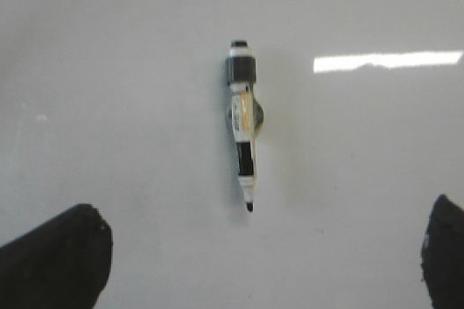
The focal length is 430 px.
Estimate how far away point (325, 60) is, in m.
0.353
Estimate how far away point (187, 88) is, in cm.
36.0
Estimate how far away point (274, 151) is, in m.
0.361
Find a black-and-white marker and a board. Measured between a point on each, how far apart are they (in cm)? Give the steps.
Black-and-white marker: pixel (242, 125), depth ≈ 33.5 cm
Board: pixel (120, 55), depth ≈ 36.0 cm
Gap in the image plane ≈ 11.9 cm
Depth gap = 36.0 - 33.5 = 2.5 cm
Total distance = √(gap in the image plane² + depth gap²) = √(11.9² + 2.5²) = 12.2 cm
